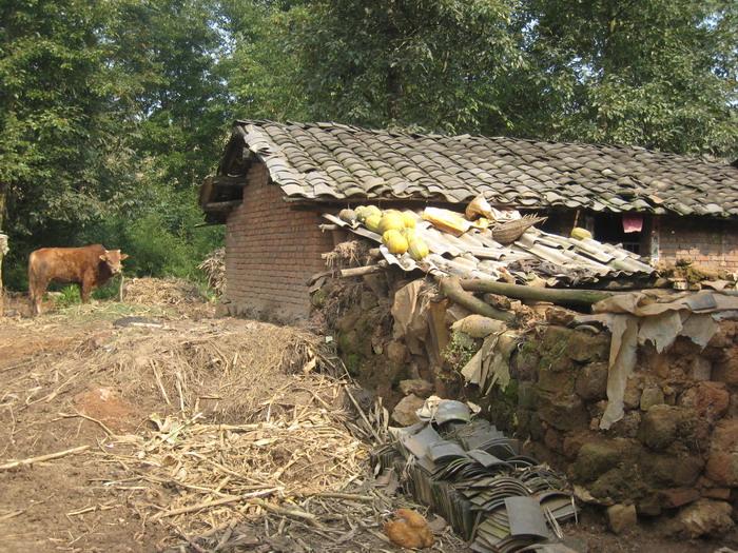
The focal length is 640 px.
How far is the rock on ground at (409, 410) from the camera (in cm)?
588.7
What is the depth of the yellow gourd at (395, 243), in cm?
703.9
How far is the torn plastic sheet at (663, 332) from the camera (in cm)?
383.6
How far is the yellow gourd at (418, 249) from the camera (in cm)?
692.2
